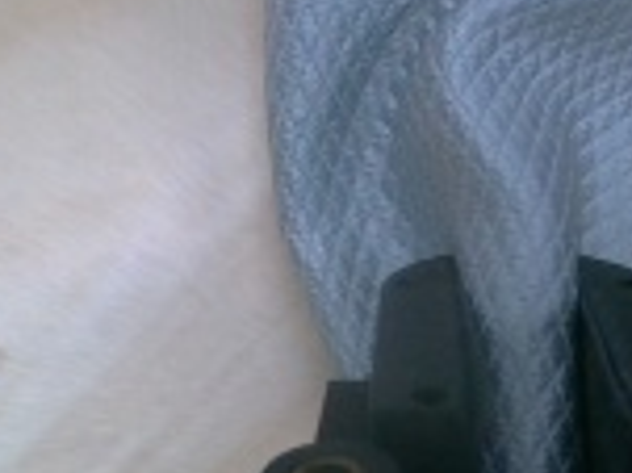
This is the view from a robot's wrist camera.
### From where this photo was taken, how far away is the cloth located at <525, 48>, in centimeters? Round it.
approx. 10 centimeters

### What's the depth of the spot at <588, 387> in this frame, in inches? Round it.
approx. 3 inches

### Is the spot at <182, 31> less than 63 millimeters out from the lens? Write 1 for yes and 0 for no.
0

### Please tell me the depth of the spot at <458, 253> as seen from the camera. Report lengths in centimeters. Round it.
approx. 10 centimeters

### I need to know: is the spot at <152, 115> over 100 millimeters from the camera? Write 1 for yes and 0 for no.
1

